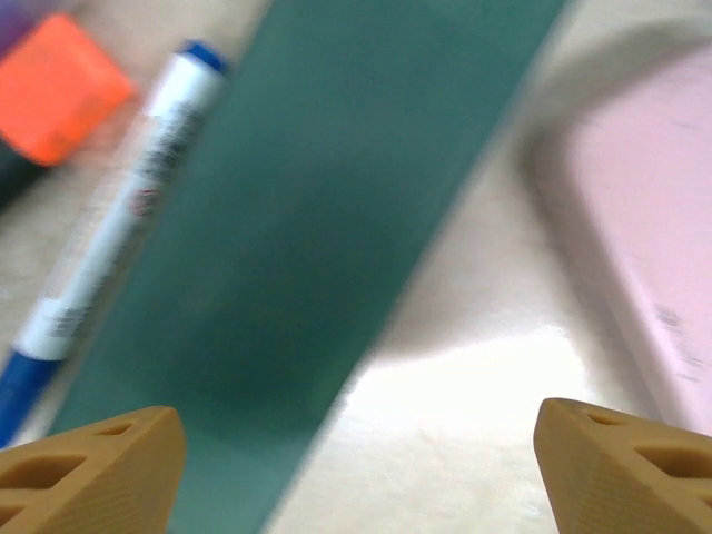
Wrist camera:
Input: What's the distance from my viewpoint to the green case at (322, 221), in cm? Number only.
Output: 11.8
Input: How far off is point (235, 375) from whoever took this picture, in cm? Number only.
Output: 12.2
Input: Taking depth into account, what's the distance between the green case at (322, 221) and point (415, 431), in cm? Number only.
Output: 8.1
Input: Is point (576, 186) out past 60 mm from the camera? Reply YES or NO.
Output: YES
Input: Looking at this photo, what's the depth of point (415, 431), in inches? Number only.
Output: 5.9
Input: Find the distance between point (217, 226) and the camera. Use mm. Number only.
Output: 116
